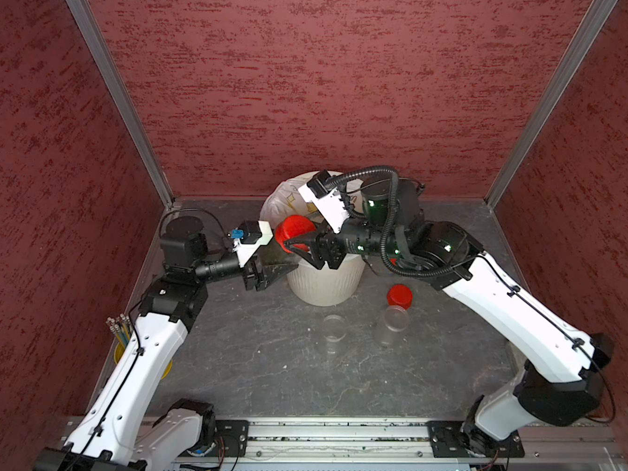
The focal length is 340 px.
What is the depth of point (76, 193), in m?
0.801
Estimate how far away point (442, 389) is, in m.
0.830
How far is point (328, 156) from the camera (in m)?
1.119
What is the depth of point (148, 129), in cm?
104.7
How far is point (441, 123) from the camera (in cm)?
102.4
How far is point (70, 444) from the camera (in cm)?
39.1
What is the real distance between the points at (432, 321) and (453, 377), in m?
0.152
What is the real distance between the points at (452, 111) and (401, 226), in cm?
70.7
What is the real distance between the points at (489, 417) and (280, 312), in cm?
54.9
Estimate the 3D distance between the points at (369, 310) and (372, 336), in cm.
8.3
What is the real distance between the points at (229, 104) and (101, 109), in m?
0.331
